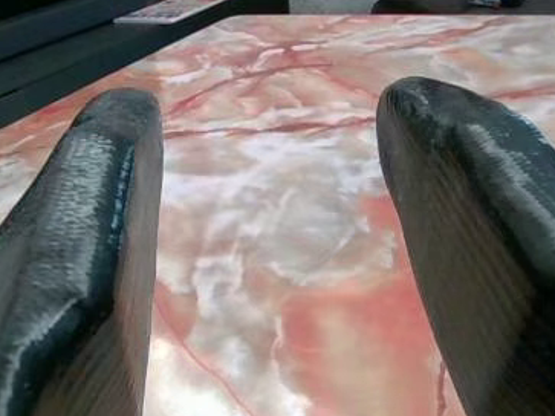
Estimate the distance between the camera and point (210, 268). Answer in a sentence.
The camera is 28.1 cm from point (210, 268).

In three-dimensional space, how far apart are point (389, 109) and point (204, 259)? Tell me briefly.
About 20.7 cm.

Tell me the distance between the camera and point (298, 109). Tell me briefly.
Close to 44.0 cm.

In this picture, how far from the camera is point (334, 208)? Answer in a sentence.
It's roughly 31.7 cm from the lens.

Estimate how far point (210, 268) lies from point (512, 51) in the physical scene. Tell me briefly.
Approximately 35.3 cm.

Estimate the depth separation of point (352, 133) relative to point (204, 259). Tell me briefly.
Close to 10.6 cm.

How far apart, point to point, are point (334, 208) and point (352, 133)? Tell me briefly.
Approximately 9.4 cm.

